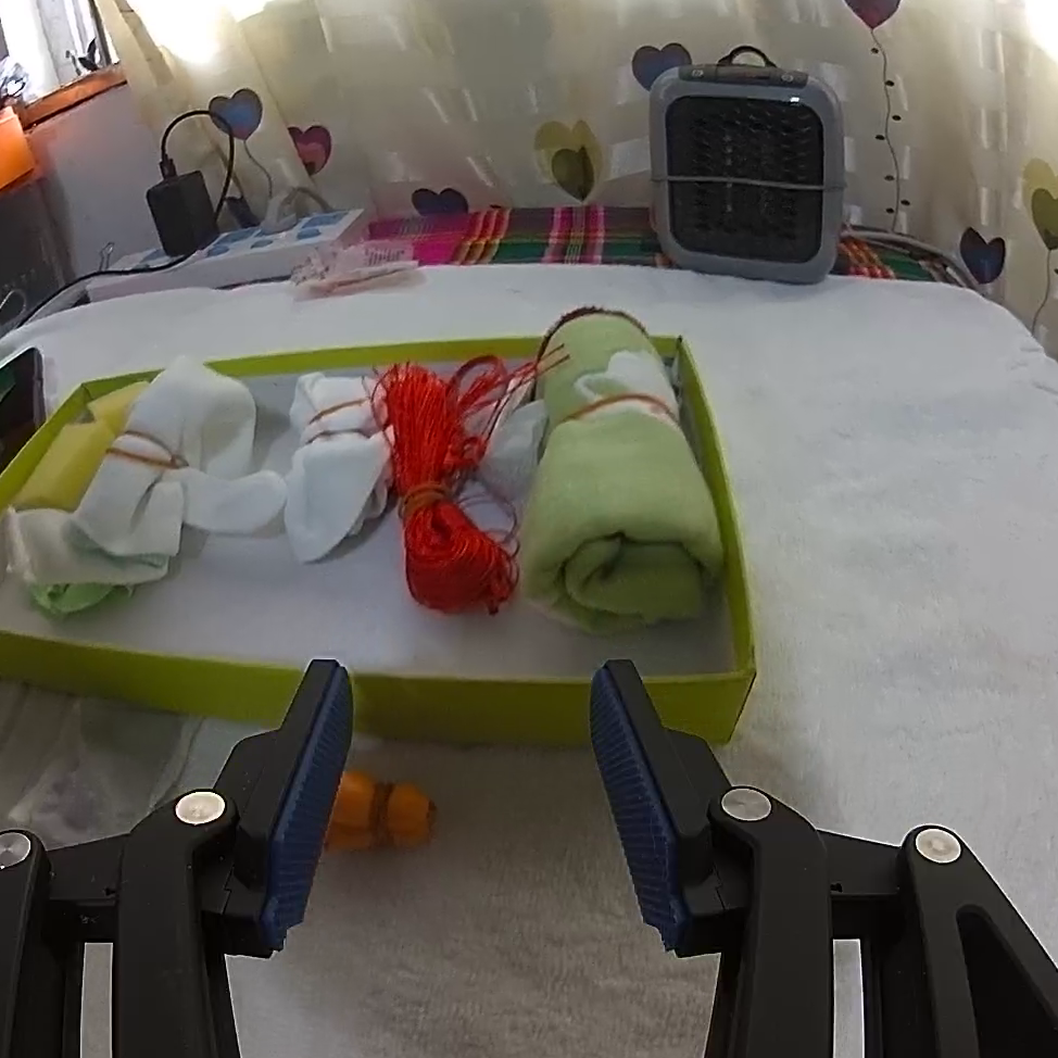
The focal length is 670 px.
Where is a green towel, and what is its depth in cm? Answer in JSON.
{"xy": [617, 538], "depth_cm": 16.4}
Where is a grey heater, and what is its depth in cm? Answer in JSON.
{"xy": [743, 140], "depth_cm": 31.4}
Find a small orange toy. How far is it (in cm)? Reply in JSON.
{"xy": [375, 813], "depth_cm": 13.9}
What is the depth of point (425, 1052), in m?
0.11
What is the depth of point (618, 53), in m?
0.40
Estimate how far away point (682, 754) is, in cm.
8.7
